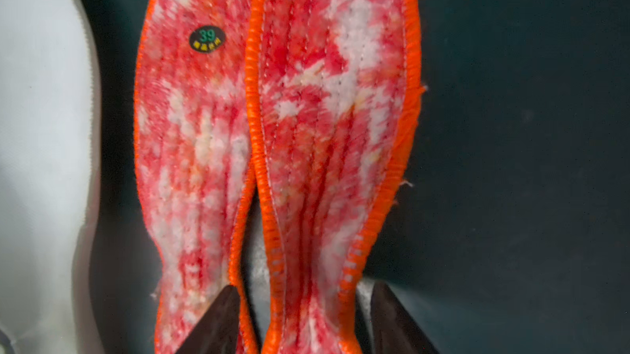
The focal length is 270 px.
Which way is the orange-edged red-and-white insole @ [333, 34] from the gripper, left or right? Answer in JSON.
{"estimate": "right"}
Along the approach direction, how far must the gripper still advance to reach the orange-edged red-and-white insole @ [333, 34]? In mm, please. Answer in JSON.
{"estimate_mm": 50}
